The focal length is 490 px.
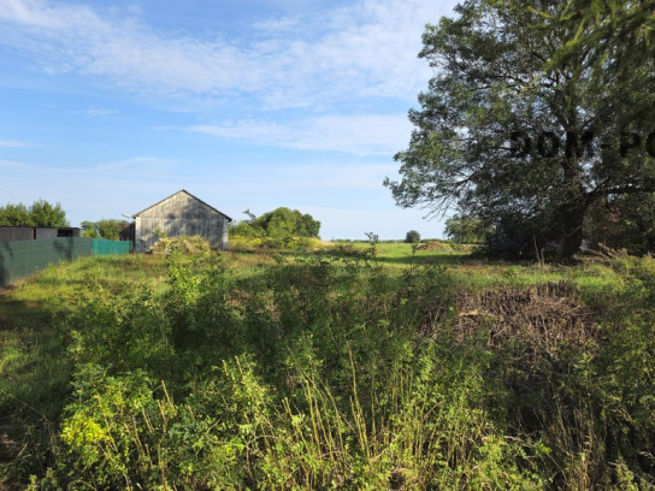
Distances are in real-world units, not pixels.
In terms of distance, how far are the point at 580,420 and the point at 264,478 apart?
2538 millimetres

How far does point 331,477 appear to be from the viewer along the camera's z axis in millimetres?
3162

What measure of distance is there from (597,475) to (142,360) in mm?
3593

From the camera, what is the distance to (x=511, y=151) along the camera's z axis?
20.0m

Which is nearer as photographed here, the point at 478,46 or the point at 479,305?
the point at 479,305

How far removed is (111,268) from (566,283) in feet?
46.1

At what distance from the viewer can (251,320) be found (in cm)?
455

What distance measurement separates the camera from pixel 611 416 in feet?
12.7

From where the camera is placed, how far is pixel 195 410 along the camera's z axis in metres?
3.47

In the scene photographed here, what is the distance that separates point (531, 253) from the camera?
2191 centimetres

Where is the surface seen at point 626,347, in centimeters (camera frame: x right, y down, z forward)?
(250, 85, 403)

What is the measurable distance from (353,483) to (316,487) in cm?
46

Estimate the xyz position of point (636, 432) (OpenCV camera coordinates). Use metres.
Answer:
(2.49, 1.51, 3.89)

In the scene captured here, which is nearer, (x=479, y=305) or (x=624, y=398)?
(x=624, y=398)

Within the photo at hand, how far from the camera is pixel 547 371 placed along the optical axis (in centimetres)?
482

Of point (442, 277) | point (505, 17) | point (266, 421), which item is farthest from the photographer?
point (505, 17)

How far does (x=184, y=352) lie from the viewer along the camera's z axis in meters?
4.33

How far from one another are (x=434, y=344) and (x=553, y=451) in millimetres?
1305

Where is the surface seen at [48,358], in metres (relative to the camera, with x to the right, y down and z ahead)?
(-3.76, 1.52, 6.75)

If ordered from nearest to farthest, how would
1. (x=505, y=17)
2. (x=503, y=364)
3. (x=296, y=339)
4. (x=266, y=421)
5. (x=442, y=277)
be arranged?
(x=266, y=421)
(x=296, y=339)
(x=503, y=364)
(x=442, y=277)
(x=505, y=17)

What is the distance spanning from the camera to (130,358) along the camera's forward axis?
13.2 ft

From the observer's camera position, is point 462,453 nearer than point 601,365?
Yes

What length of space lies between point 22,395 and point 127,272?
36.5 ft
